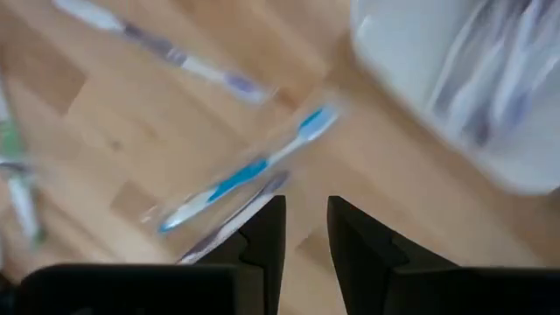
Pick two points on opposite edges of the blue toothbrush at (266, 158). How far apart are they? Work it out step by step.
Actual size ≈ 18.9 cm
Edge pixels: (161, 232), (336, 110)
Size in the image = √((336 - 161)² + (232 - 110)²) = 213 px
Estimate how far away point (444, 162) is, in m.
0.220
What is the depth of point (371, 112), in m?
0.217
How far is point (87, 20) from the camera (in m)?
0.220
